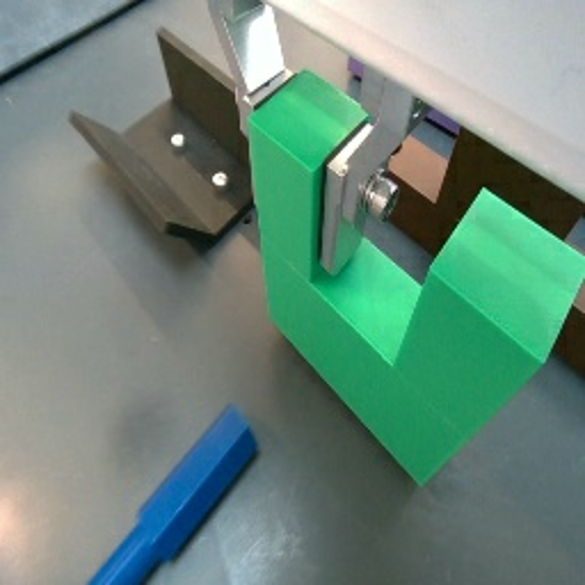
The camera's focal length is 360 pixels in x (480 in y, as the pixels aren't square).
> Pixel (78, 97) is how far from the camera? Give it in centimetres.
32.2 centimetres
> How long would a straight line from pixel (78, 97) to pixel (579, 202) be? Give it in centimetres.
37.3 centimetres
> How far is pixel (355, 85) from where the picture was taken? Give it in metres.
0.310 metres
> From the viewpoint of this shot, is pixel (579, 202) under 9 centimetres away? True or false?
false
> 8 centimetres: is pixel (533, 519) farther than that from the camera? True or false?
true
